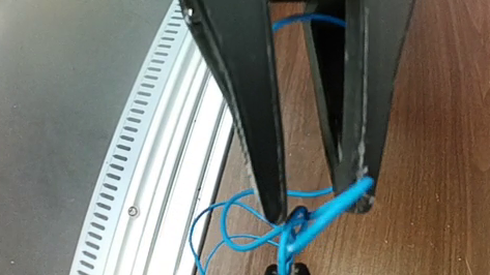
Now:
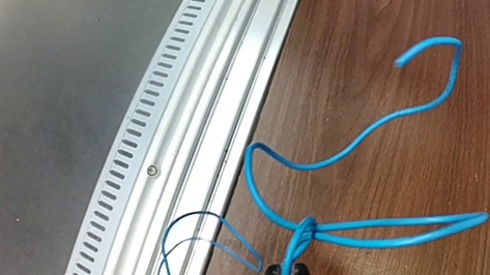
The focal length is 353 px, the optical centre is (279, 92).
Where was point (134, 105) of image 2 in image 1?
[111, 151]
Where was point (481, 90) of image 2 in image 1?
[438, 113]
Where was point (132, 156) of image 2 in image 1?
[113, 198]
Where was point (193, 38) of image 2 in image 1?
[162, 84]
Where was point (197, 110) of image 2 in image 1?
[169, 152]
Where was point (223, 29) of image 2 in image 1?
[189, 74]
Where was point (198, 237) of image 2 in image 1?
[180, 265]
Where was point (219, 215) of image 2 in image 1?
[196, 249]
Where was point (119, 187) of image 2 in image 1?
[104, 228]
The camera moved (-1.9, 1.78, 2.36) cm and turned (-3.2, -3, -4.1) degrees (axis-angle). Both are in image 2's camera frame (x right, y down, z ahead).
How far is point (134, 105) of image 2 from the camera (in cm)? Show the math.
Match in image 1: (111, 151)
Lens distortion: too large to triangulate
Estimated depth ≈ 33.3 cm
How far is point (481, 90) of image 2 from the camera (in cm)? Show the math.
Match in image 1: (438, 113)
Lens distortion: too large to triangulate
Estimated depth ≈ 32.2 cm
